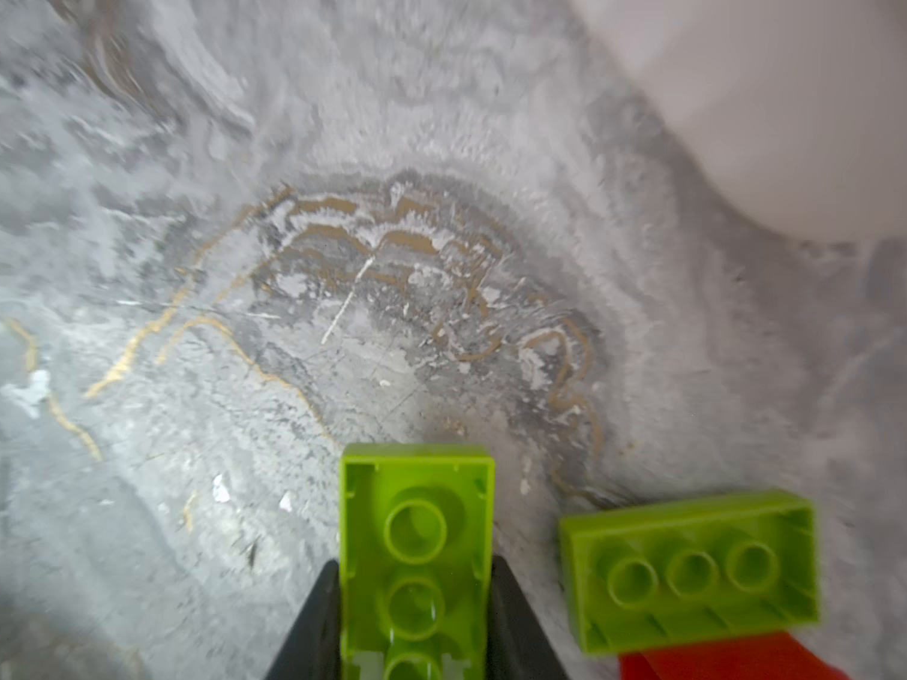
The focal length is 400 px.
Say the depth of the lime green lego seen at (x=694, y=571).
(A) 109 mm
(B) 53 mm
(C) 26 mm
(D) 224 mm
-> A
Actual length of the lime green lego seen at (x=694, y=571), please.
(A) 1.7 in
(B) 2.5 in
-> B
